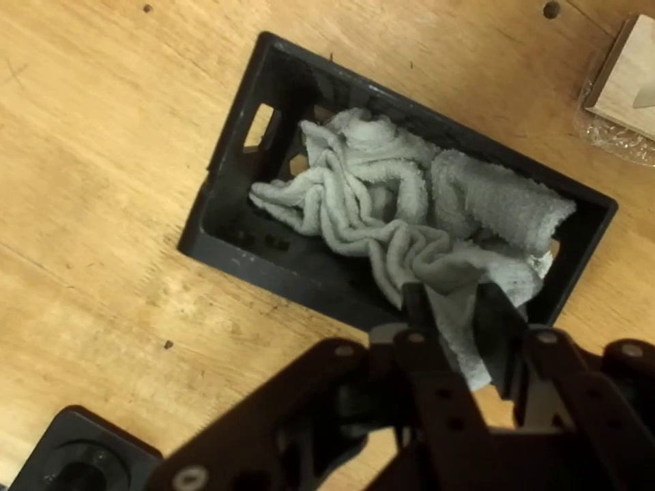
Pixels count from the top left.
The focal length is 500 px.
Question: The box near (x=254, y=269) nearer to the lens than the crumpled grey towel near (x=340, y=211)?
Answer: yes

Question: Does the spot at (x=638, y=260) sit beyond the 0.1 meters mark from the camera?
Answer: yes

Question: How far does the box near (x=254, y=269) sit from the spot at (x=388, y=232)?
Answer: I'd say 0.063 meters.

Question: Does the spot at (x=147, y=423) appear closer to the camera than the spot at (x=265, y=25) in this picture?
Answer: no

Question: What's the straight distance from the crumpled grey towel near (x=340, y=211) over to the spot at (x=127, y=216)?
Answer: Roughly 0.153 meters in a straight line.

